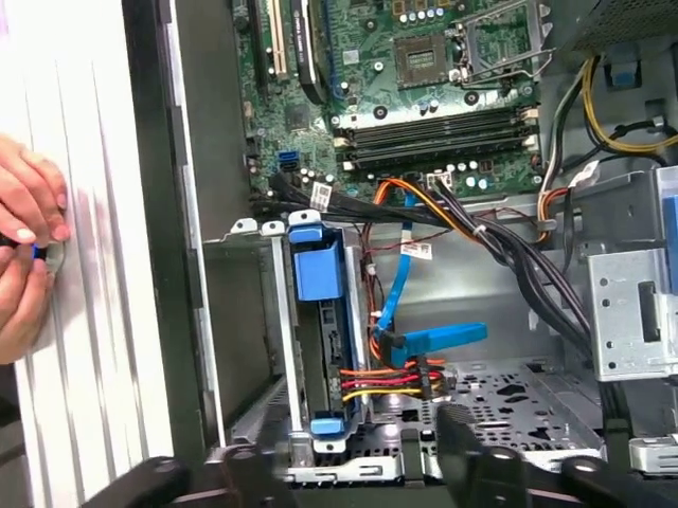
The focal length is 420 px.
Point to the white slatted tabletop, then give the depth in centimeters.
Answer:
(96, 319), 42.5 centimeters

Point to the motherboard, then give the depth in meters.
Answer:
(424, 74), 0.348 meters

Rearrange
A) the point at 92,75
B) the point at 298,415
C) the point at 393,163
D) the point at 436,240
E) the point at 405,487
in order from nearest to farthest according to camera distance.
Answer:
1. the point at 405,487
2. the point at 298,415
3. the point at 393,163
4. the point at 436,240
5. the point at 92,75

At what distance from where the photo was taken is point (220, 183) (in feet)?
0.948

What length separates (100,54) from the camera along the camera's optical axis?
1.372ft

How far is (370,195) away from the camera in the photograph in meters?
0.357

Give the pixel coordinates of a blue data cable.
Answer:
[429,341]

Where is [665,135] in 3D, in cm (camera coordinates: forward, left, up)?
(32.9, -26.0, 9.7)

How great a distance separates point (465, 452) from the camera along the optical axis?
0.363 ft

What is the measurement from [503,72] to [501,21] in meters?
0.044

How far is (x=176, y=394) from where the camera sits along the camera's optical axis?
0.220m

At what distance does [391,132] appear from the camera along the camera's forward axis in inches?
13.76

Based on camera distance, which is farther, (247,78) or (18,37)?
(18,37)

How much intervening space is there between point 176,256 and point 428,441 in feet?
0.546

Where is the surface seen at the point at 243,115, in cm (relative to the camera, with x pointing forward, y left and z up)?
(36.7, 8.2, 12.5)

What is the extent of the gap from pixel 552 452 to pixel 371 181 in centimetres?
23.5

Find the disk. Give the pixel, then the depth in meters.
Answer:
(319,319), 0.231 meters

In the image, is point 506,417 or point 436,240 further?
point 436,240

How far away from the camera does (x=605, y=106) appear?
33.7 cm

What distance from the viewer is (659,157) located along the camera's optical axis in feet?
0.892

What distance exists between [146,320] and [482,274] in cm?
32.3

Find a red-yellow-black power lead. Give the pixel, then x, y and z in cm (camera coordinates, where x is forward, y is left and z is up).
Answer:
[381, 384], at (22.5, -2.4, -6.7)

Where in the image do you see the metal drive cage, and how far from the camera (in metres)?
[284, 329], 0.231 metres
